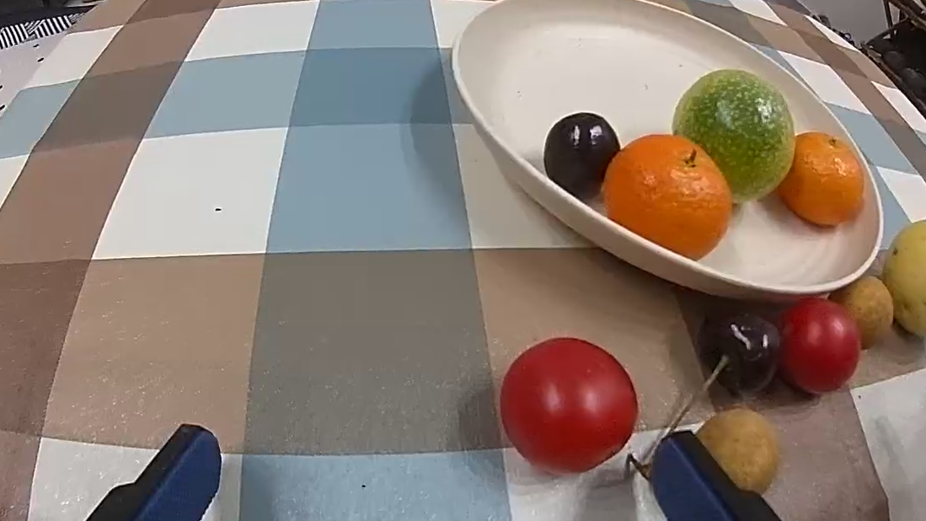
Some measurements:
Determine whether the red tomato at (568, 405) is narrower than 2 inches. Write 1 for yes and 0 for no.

1

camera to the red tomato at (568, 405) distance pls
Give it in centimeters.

10.8 centimeters

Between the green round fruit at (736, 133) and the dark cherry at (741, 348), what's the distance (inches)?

2.9 inches

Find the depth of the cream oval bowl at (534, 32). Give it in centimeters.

23.6 centimeters

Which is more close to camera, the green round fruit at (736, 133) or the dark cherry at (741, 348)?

The dark cherry

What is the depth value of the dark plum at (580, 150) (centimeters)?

16.5 centimeters

